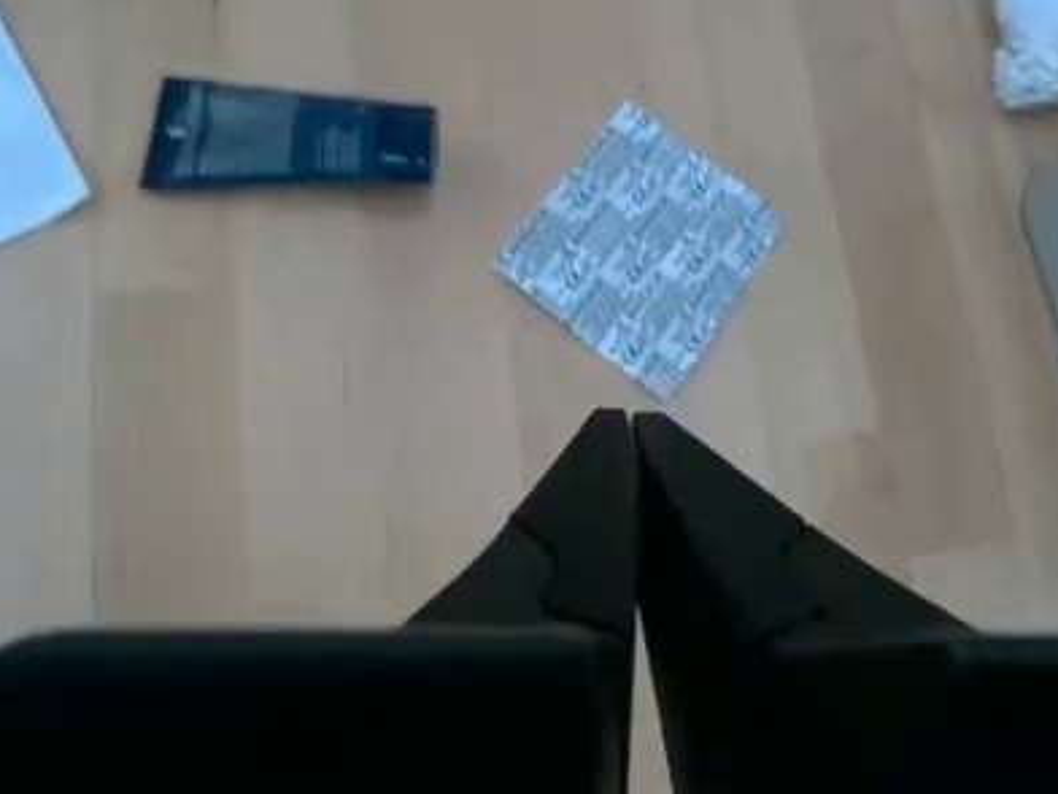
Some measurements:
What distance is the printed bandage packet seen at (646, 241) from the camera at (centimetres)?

33.9 centimetres

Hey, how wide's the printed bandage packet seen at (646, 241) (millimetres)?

81 millimetres

